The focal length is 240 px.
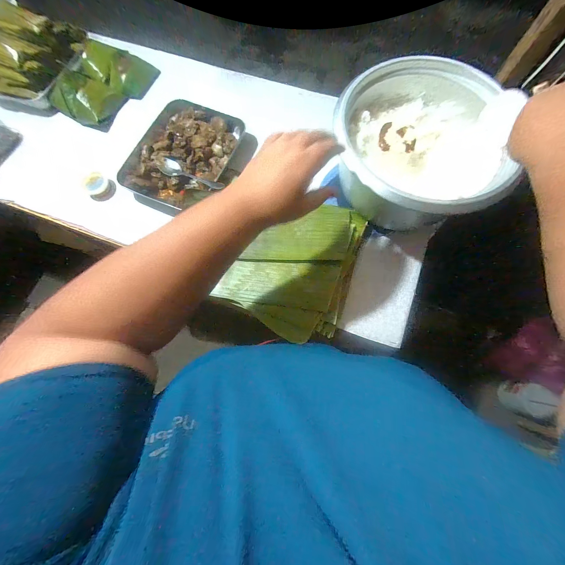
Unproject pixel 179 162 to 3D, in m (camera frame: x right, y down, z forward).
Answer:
(-0.227, -0.264, 0.527)

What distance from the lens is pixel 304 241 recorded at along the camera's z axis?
46.4 cm

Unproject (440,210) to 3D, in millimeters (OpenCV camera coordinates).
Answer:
(234, -107, 356)

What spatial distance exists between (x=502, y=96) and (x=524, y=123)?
185 mm

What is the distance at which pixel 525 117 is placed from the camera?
26.2 centimetres

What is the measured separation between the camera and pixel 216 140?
1.709ft

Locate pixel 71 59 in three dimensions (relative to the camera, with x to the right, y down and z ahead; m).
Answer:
(-0.506, -0.533, 0.575)

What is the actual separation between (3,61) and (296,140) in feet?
2.41

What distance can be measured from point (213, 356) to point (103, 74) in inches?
30.13

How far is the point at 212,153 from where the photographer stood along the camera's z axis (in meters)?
0.52

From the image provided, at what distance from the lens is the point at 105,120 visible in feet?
1.85

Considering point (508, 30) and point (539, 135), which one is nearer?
point (539, 135)

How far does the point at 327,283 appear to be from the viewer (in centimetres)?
42.9

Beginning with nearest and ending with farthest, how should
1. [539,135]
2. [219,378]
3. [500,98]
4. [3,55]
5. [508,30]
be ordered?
[219,378] → [539,135] → [500,98] → [3,55] → [508,30]

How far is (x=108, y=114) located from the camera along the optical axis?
0.57m

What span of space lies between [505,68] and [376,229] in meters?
0.36

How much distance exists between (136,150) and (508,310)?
0.74 meters

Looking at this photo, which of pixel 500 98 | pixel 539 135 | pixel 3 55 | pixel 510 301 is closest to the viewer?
pixel 539 135

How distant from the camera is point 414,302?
1.514ft

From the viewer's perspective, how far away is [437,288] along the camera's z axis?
436mm

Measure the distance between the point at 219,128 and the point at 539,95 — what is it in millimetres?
518

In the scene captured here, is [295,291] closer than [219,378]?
No
